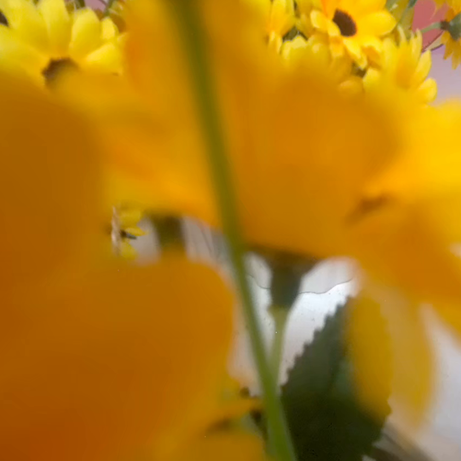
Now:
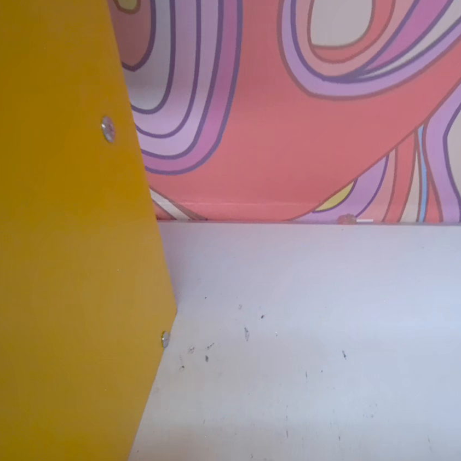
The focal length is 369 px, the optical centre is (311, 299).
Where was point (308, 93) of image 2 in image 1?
out of view
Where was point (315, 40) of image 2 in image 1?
out of view
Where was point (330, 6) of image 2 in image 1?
out of view
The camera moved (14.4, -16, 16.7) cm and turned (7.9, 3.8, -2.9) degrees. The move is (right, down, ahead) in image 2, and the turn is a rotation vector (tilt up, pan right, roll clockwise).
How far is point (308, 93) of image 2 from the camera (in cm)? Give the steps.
In image 1: out of view, so can't triangulate
Depth by eye ≈ 37.6 cm
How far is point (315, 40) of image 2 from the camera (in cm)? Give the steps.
In image 1: out of view, so can't triangulate
Depth by eye ≈ 35.2 cm
